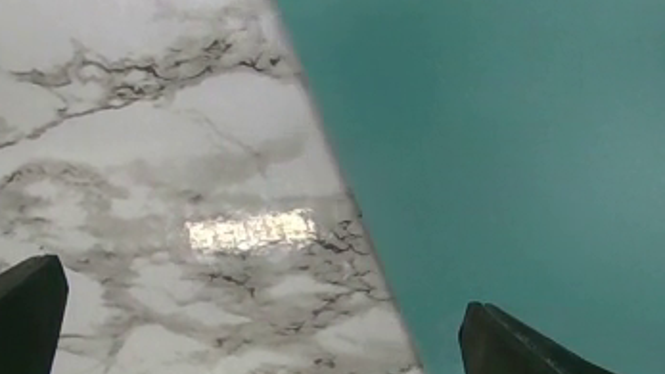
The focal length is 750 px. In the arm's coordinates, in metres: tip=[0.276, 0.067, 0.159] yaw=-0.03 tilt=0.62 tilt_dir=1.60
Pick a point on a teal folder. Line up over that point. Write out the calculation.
Teal folder: at (598, 75)
Spot straight below the gripper: (285, 162)
Gap right in the picture ≈ 0.116 m
Gap up in the picture ≈ 0.033 m
Picture right, in the arm's axes = (cos(yaw), sin(yaw)) = (cos(-0.03), sin(-0.03)) = (1.000, -0.030)
Picture up, in the arm's axes = (-sin(yaw), cos(yaw)) = (0.030, 1.000)
Move = gap right × picture right + gap up × picture up = 0.116 × (1.000, -0.030) + 0.033 × (0.030, 1.000) = (0.117, 0.030) m
New position = tip + move = (0.276, 0.067) + (0.117, 0.030) = (0.393, 0.097) m
Length of the move = √(0.117² + 0.030²) = 0.121 m
Lined up before moving (within 0.02 m)? 0.121 ≥ 0.02, so no
